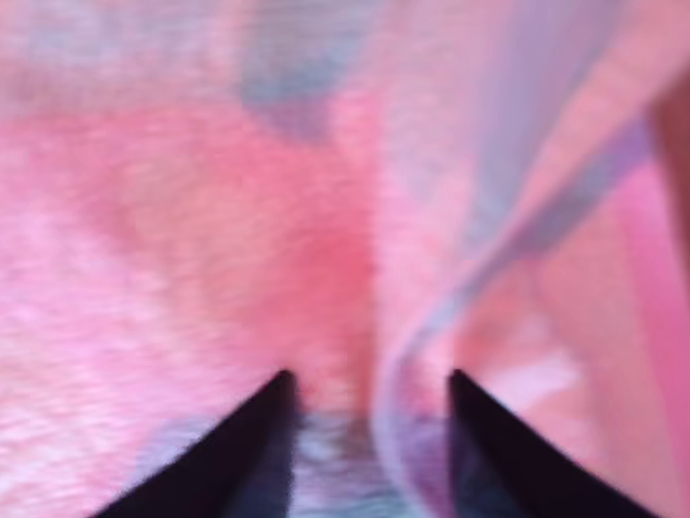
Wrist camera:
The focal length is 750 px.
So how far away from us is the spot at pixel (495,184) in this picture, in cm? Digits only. 16.8
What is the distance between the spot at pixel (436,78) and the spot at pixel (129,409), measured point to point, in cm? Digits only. 9.5
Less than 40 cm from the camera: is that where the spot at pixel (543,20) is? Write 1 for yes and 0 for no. 1
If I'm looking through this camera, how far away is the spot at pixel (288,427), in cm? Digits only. 11.6
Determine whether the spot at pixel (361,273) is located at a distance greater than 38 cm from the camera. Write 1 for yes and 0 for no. 0
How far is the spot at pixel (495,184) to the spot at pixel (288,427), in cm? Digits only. 8.0
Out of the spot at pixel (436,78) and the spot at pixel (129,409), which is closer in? spot at pixel (129,409)
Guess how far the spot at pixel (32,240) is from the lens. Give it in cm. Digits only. 14.4
